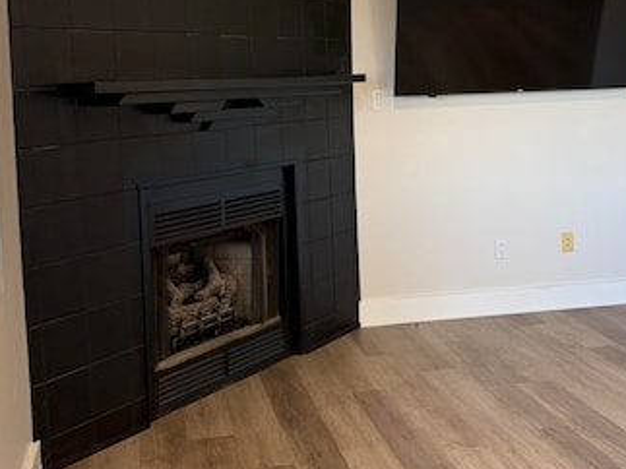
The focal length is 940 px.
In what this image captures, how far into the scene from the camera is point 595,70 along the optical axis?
4.89 metres

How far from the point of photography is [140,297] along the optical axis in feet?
11.9

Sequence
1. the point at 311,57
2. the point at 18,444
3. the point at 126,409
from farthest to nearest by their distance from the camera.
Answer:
the point at 311,57
the point at 126,409
the point at 18,444

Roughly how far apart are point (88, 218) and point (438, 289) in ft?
7.44

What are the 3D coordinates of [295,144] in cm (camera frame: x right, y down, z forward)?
(-8, -42, 438)

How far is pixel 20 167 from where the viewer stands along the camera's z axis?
9.99ft

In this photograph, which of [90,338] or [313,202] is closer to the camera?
[90,338]

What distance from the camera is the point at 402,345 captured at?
4.62m

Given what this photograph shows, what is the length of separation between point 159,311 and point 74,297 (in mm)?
672

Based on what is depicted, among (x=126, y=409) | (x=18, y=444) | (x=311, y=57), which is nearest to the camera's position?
(x=18, y=444)

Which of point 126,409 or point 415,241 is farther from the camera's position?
point 415,241

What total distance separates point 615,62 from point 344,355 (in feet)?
6.97

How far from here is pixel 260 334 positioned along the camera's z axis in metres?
4.36

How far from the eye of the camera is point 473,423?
3.62 m

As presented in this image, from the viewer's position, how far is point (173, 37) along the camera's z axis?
3.64m

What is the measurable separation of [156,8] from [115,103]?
48cm

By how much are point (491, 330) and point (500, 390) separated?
0.89 m

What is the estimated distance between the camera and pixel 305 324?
4.52 m

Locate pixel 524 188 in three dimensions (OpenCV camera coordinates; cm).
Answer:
(115, -25, 504)

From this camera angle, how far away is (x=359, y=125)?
4795mm

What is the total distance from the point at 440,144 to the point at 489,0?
0.79m

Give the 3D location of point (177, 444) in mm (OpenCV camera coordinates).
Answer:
(-487, 756, 3528)

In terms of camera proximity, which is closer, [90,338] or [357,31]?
[90,338]
